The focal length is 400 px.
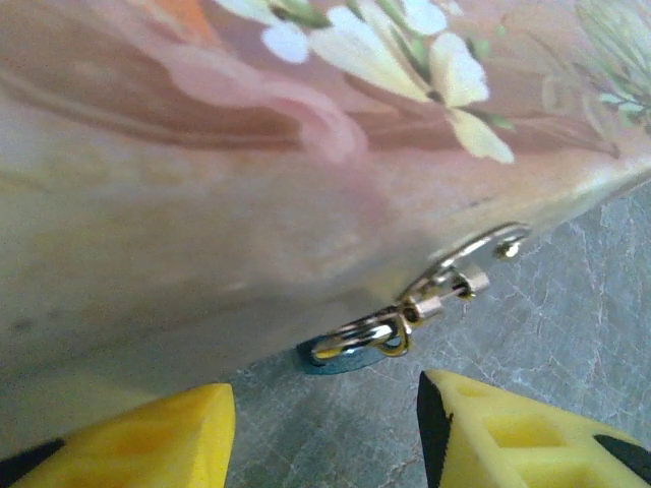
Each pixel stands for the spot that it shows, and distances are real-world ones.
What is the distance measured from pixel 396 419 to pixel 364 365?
0.02m

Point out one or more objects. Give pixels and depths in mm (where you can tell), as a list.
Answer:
- gilt clasp (478, 254)
- grey marbled desk (570, 337): 171 mm
- pink flower-printed rectangular box (254, 202)
- tiny bluish-grey metal padlock (341, 359)

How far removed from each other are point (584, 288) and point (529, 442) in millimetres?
156

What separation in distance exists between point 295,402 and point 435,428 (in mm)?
46

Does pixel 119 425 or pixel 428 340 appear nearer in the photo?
pixel 119 425

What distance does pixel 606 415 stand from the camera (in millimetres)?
160

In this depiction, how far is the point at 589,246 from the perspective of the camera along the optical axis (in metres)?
0.21

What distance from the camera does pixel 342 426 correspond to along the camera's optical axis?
0.11 m

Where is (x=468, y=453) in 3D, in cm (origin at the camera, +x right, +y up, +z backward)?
(2.3, -3.2, -6.1)

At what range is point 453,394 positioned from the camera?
7.3 cm

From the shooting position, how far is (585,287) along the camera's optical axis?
192mm

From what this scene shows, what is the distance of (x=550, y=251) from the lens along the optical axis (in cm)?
19.2

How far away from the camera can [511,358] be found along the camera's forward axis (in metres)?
0.15

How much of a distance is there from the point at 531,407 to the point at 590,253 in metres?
0.17

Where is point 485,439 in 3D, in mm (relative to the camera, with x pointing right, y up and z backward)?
(25, -30, -61)

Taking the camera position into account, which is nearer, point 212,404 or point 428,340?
point 212,404

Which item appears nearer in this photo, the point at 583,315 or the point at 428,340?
the point at 428,340

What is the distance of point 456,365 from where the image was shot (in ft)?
0.46
